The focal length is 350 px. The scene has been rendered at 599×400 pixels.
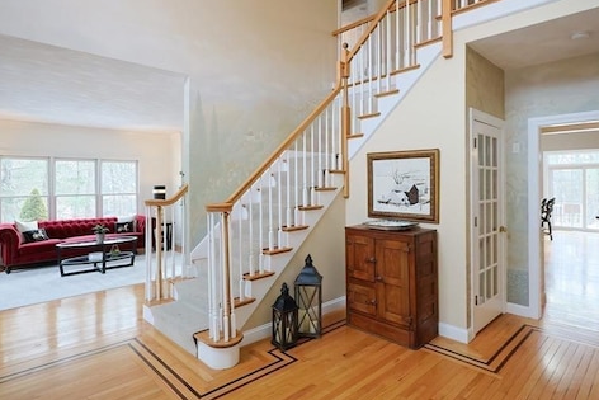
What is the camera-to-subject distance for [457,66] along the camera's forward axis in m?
3.20

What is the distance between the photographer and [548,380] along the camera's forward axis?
2690 millimetres

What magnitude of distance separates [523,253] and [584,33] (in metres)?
2.29

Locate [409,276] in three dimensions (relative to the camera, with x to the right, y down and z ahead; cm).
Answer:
(98, 67, 316)

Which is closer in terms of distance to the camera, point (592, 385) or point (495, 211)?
point (592, 385)

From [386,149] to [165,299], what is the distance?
304cm

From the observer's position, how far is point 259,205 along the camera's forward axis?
372 cm

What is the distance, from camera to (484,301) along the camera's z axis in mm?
3631

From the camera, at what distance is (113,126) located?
7.75m

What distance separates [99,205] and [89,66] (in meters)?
5.48

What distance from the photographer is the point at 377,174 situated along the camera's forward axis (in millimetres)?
3869

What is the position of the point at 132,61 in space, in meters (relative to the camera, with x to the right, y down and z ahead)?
(-1.68, -1.41, 3.47)

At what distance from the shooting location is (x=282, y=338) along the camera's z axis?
324 centimetres

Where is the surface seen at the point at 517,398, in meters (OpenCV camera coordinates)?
(1.51, 1.36, 2.49)

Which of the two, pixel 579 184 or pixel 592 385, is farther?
pixel 579 184

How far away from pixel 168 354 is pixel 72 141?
6.44 m

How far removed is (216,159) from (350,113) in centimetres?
173

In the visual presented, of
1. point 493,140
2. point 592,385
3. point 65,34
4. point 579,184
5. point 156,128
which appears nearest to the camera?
point 592,385

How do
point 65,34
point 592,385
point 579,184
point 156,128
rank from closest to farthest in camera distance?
point 592,385
point 65,34
point 156,128
point 579,184

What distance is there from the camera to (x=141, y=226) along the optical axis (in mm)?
7911

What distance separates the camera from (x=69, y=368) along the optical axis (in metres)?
3.04

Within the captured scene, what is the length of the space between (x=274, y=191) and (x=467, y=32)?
257 cm

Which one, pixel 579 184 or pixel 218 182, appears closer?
pixel 218 182
